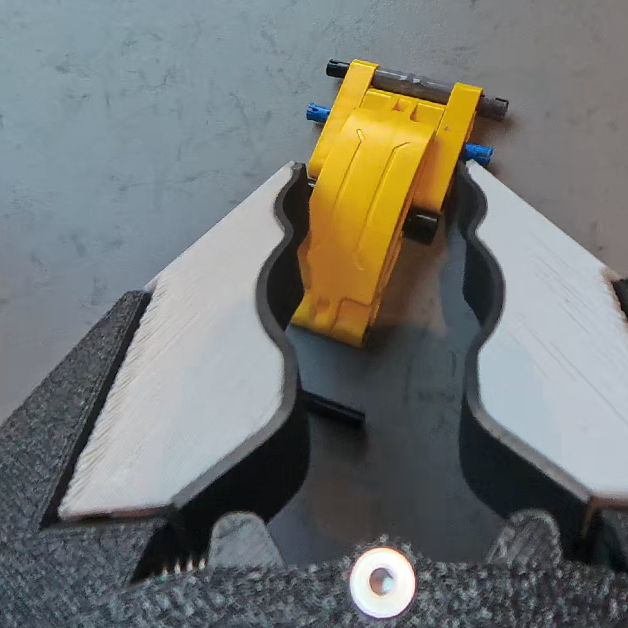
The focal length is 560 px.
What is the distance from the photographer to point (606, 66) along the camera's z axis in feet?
0.463

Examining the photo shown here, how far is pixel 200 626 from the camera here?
2.18 inches

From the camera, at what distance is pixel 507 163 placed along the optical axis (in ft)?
0.476

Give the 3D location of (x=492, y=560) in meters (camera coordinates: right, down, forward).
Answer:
(0.019, 0.025, 0.060)

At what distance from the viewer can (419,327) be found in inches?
5.71

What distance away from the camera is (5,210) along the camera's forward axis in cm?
18.7

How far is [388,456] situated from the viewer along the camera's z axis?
0.467ft

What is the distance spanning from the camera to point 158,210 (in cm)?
17.2

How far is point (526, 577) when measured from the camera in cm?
5.4

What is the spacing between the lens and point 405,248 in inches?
5.88
